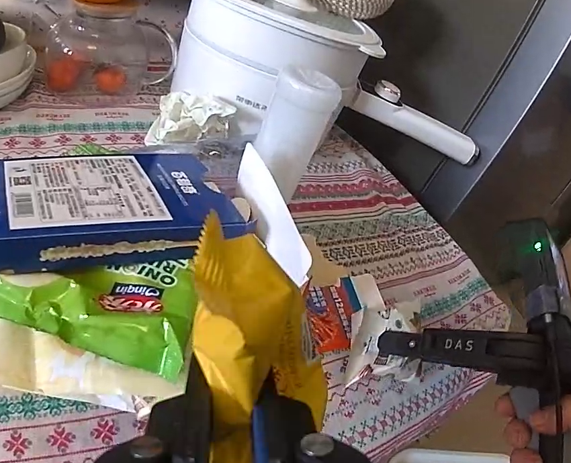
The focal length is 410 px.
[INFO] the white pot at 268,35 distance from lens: 34.8 centimetres
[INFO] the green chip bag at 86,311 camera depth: 17.0 centimetres
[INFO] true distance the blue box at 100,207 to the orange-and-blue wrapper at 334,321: 20.7 centimetres
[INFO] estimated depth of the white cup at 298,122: 28.5 centimetres
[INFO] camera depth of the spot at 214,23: 36.3 centimetres
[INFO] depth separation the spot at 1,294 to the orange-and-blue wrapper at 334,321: 16.7 centimetres
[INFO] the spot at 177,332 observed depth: 17.9 centimetres
